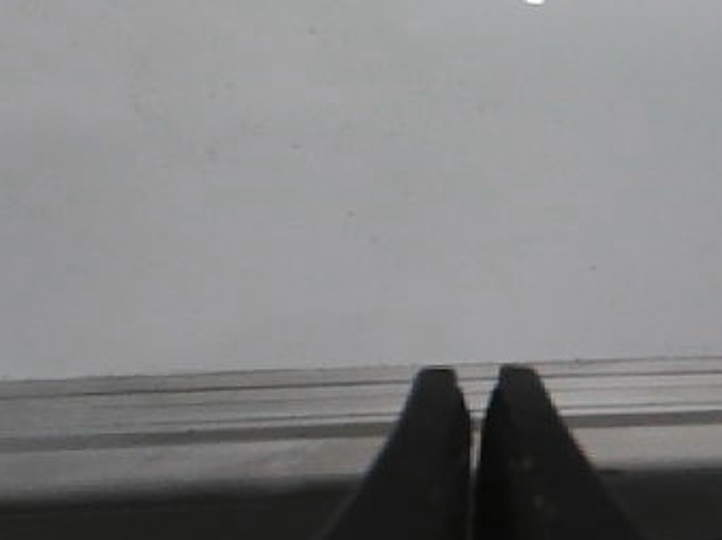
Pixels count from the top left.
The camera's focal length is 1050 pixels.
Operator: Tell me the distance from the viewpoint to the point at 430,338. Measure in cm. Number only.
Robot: 18.2
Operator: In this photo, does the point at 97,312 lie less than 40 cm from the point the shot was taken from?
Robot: Yes
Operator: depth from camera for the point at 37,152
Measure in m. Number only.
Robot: 0.190
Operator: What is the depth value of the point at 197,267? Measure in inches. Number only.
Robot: 7.3
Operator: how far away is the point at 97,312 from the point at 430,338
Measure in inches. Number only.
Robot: 2.2
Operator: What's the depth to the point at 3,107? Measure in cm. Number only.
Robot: 19.0
